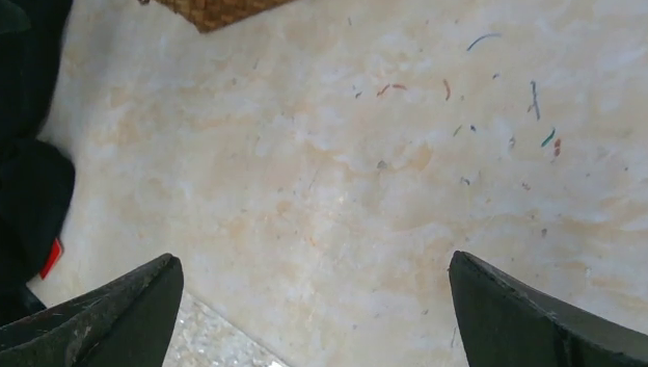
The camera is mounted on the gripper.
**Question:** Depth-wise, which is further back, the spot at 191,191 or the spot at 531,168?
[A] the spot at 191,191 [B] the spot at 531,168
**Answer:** A

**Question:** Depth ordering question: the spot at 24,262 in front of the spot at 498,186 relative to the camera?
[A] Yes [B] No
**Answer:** B

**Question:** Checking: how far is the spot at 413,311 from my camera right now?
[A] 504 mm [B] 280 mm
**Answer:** B

